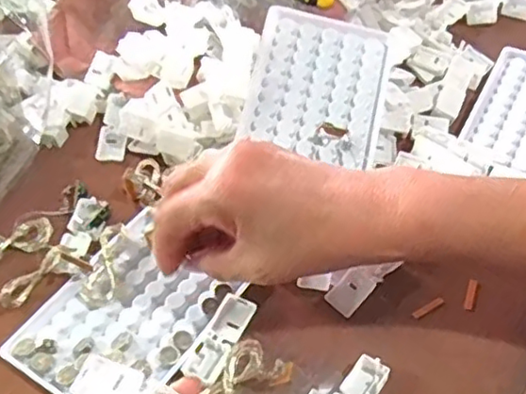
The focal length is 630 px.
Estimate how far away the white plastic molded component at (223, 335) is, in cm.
36.5
